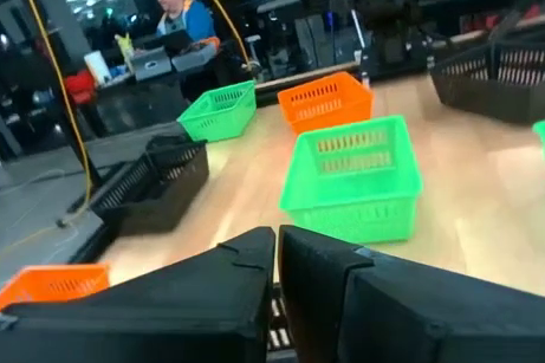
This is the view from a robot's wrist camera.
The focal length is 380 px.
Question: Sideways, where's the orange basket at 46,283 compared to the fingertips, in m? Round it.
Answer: Left 0.19 meters.

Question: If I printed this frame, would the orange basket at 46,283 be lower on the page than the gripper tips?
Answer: Yes.

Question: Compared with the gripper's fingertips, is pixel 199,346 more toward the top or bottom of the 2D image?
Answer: Bottom.

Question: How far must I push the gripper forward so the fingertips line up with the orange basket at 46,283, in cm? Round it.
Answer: 21 centimeters.

